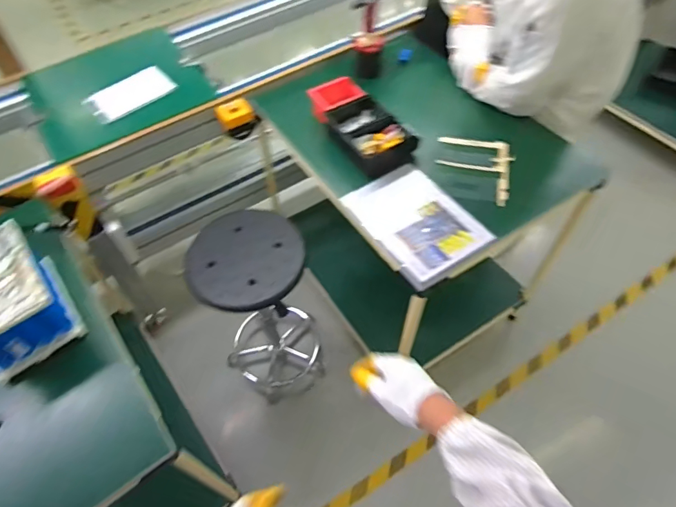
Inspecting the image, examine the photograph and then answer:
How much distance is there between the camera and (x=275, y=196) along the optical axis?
6.227 feet

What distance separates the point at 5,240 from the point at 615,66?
167.8 cm

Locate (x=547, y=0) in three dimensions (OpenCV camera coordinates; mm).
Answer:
(482, -586, 1084)

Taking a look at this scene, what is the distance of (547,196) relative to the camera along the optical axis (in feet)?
4.332

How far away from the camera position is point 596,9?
1.167 meters

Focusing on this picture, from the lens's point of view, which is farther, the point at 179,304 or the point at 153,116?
the point at 179,304

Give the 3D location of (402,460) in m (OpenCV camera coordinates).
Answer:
(0.216, 0.706, 1.563)

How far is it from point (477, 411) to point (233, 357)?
0.960 meters

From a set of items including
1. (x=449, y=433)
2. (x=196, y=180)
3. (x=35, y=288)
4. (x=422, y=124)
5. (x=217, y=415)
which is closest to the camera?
(x=449, y=433)

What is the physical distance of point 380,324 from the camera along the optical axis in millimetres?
1790

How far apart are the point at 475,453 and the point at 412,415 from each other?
95mm

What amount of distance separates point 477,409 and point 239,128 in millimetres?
1327

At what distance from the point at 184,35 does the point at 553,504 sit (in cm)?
168.7

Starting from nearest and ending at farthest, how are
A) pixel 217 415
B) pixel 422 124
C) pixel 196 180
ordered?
1. pixel 422 124
2. pixel 217 415
3. pixel 196 180

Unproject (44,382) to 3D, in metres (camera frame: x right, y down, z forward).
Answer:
(-0.627, 0.275, 0.926)

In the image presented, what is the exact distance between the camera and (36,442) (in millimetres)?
872

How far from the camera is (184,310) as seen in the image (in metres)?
2.011

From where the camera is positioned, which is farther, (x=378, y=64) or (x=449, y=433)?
(x=378, y=64)

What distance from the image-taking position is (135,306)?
72.15 inches

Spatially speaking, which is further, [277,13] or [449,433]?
[277,13]

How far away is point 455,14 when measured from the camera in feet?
4.616

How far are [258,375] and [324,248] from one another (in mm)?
594

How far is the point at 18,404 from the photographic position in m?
0.905
